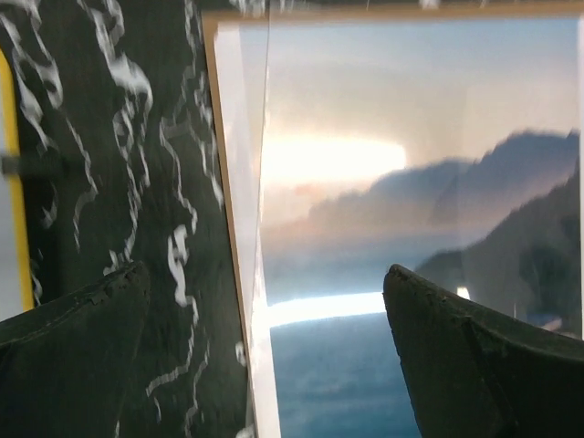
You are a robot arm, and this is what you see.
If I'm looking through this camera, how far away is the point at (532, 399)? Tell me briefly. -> About 6.7 centimetres from the camera.
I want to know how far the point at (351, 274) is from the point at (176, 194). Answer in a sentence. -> My estimate is 13.7 centimetres.
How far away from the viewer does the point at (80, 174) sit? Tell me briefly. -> About 24.6 centimetres.
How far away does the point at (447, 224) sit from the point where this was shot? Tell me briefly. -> Roughly 30.7 centimetres from the viewpoint.
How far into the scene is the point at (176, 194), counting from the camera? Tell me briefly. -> 26.1 centimetres.
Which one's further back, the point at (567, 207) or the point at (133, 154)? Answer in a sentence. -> The point at (567, 207) is the more distant one.
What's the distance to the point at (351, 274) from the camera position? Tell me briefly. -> About 29.2 centimetres from the camera.
